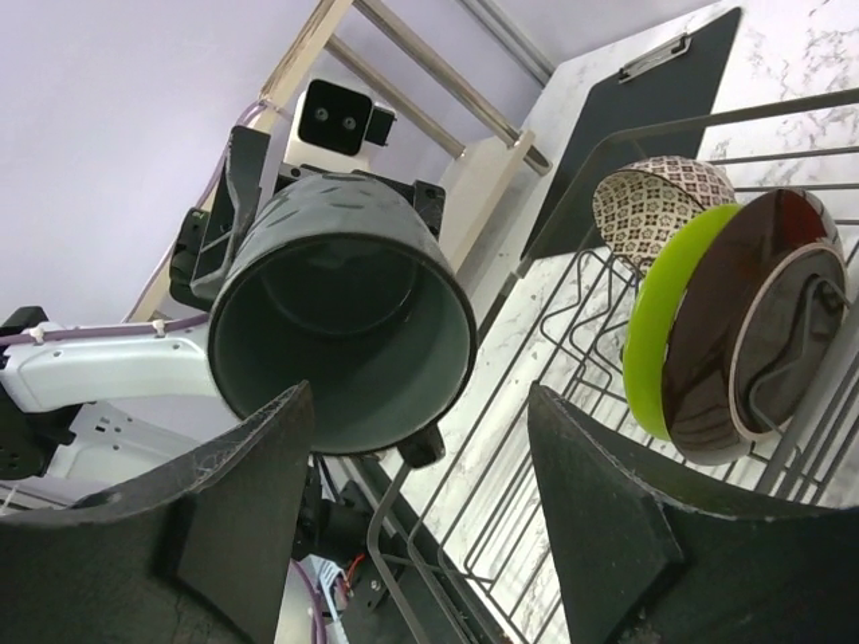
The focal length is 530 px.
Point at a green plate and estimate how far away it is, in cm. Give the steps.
Position in the image: (663, 287)
Edge pixels: (637, 420), (700, 212)
Apparent size = √((700 − 637)² + (420 − 212)²) = 217 px
Real size ≈ 12.2 cm
Distance from the camera = focal length × real size ÷ apparent size = 530 × 12.2 ÷ 217 = 29.8 cm
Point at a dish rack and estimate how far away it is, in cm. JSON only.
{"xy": [497, 535], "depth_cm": 47.6}
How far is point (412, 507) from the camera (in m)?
0.595
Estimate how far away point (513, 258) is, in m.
0.693
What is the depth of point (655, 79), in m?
0.641
